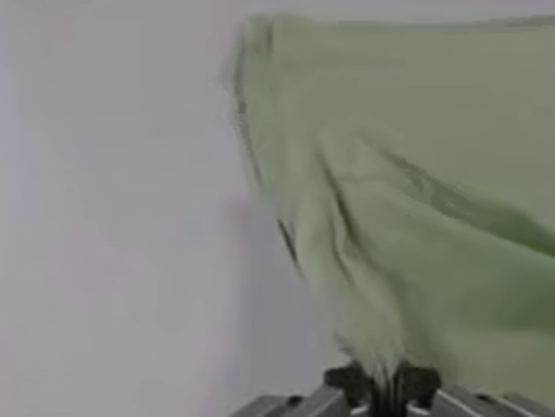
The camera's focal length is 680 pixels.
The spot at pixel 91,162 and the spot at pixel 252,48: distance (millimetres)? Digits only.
131
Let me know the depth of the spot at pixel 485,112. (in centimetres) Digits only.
37
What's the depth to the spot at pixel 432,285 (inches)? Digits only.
10
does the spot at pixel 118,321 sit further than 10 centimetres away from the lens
Yes.
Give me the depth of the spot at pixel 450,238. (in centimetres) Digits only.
28
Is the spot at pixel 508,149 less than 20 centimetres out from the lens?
No.
